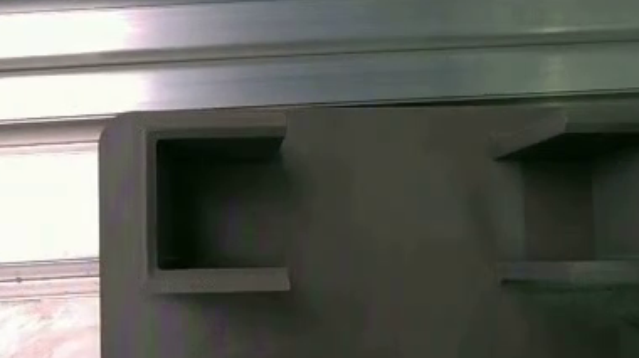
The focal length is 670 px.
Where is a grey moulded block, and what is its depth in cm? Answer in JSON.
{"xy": [606, 202], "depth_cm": 17.6}
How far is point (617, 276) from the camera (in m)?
0.143
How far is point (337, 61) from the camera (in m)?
0.189
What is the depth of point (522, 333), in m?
0.181
